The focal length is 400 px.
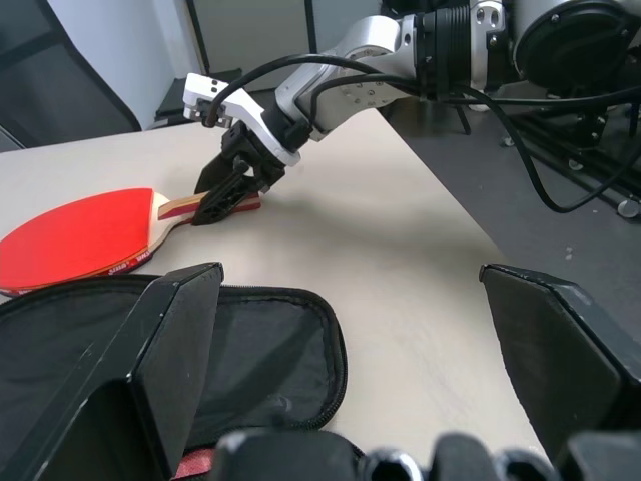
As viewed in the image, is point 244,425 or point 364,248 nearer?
point 244,425

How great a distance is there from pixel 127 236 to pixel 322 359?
0.786ft

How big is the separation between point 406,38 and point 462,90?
0.056 metres

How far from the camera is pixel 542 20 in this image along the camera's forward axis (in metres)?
0.238

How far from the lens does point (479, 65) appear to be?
27.5cm

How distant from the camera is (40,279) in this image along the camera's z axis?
13.29 inches

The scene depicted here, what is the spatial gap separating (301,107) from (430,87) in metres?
0.110

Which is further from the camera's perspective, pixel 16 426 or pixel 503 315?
pixel 16 426

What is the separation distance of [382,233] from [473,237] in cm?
7.8

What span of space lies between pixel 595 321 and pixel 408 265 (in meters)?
0.257

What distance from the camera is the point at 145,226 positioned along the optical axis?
389mm

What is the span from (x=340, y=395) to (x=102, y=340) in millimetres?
184

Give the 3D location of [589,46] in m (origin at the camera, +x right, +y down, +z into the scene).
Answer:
(0.163, -0.118, 0.236)

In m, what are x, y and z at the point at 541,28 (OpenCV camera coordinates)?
(0.136, -0.131, 0.239)

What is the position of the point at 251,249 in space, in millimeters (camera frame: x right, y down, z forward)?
(-63, 7, 366)

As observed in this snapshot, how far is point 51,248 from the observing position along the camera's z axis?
1.242 ft

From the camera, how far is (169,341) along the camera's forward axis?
0.068m

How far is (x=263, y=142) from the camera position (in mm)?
356

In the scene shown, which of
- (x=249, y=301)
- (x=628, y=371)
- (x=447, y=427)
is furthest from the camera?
(x=249, y=301)

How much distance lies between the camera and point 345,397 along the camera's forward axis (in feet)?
0.767

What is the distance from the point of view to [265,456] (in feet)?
0.157

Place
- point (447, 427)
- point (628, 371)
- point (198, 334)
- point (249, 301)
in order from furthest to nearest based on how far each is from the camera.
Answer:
1. point (249, 301)
2. point (447, 427)
3. point (198, 334)
4. point (628, 371)

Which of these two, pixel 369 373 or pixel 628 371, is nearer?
pixel 628 371
